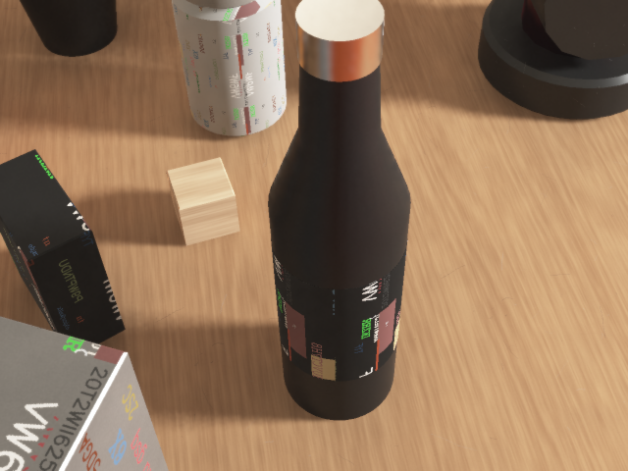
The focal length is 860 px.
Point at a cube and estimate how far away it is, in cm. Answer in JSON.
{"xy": [203, 200], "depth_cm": 50.4}
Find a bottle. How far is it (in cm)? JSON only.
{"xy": [339, 219], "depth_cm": 33.5}
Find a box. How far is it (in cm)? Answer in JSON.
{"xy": [55, 251], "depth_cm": 41.5}
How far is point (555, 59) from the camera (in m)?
0.579
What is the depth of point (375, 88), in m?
0.306
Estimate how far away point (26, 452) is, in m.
0.244
